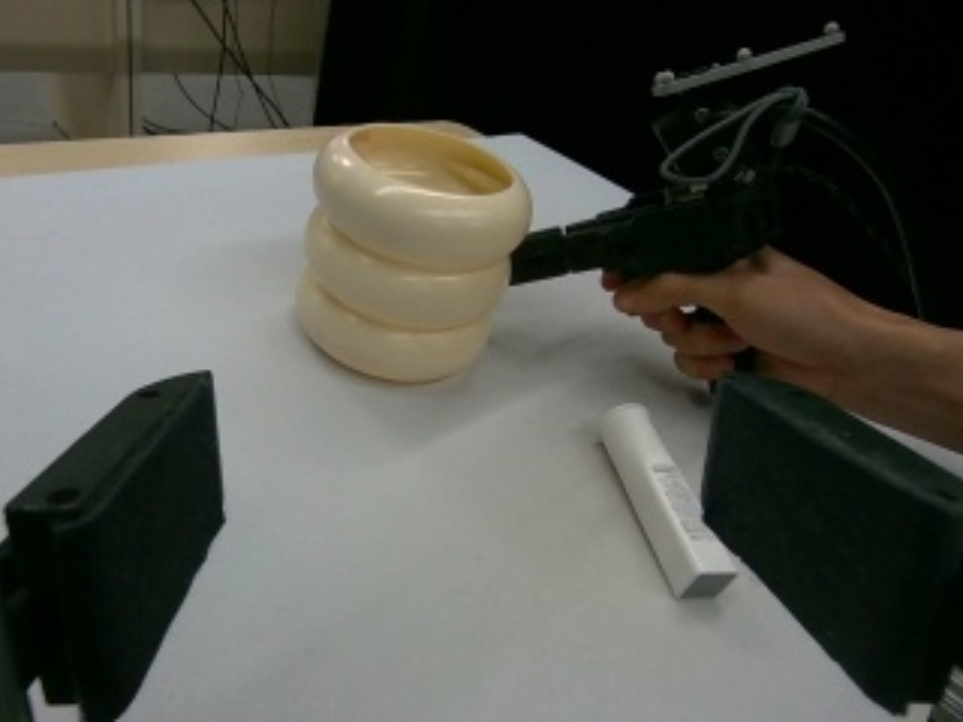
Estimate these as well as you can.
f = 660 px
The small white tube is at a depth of 247 mm.
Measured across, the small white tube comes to 25 mm.
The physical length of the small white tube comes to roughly 90 mm.
